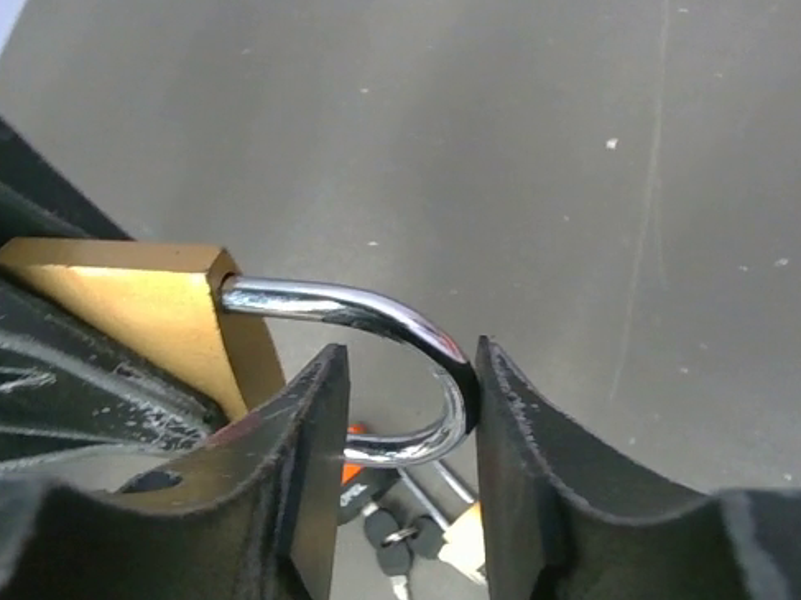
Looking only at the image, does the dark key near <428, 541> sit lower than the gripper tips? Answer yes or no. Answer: Yes.
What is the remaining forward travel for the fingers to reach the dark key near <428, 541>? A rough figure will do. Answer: 4 cm.
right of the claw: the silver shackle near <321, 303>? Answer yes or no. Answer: No.
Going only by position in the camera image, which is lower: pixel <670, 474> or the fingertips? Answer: Pixel <670, 474>.
